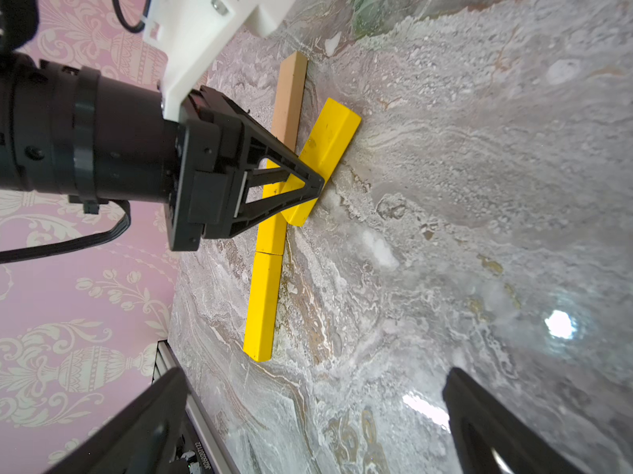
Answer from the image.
### How far are the spot at (365, 368) and the spot at (303, 70) from each other in cm? Leave out the unit.
24.7

### i need the depth for the spot at (2, 416)
(Unit: cm) Leave out the unit.
43.5

### Any idea how far the spot at (480, 280) is from the spot at (2, 416) in cm? Leave out the unit.
71.8

### distance from camera to the spot at (284, 153) in cm? Leave out the unit.
15.9

### Now find how far the spot at (529, 213) is from the spot at (284, 153). (Unit: cm) Leave out the unit.
12.5

### Say how much deeper the spot at (303, 70) sits than the spot at (365, 368). (Unit: cm) Leave out the unit.
8.3

